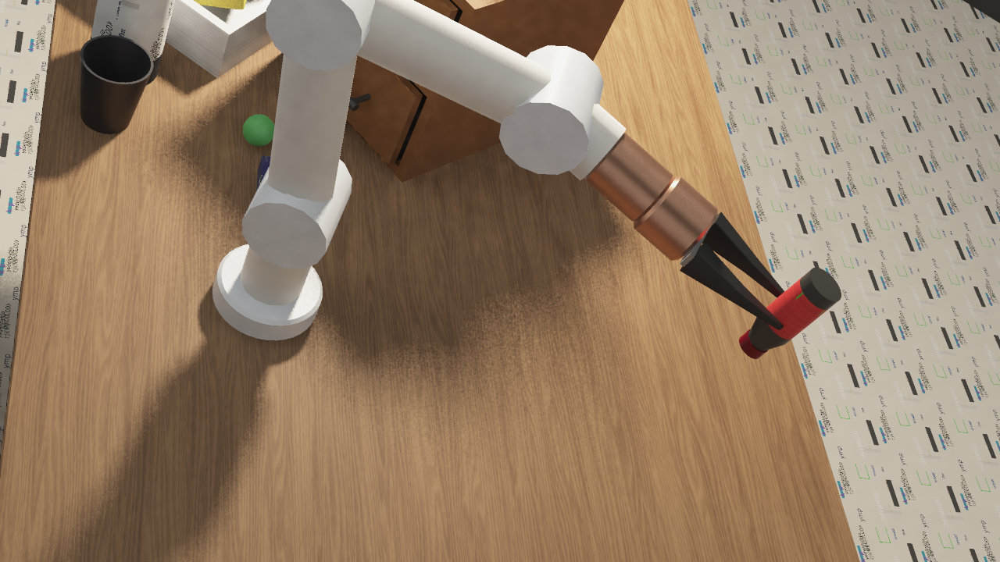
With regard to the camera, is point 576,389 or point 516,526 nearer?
point 516,526

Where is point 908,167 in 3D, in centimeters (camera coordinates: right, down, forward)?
(110.7, -30.8, 398.0)

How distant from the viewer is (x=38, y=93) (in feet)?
10.056

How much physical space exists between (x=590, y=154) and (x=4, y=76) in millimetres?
1962

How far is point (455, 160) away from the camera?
194.4 centimetres

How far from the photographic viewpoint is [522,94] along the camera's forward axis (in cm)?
145.4

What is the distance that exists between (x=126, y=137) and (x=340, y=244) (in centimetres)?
28.7

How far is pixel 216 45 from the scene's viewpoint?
186.2cm

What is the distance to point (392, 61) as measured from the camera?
1398 mm

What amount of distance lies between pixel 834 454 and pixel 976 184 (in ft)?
4.027

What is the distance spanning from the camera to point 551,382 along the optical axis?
5.736ft

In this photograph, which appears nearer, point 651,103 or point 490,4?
point 490,4

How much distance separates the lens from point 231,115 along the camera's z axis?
1858 mm

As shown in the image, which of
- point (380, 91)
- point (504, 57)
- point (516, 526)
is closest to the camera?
point (504, 57)

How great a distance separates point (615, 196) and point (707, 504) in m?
0.422

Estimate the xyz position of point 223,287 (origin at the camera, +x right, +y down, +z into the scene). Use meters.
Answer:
(-0.307, 0.007, 1.627)

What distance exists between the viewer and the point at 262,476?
152.6 cm

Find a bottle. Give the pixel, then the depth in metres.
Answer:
(792,312), 1.506 metres

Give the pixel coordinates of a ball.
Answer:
(258, 129)
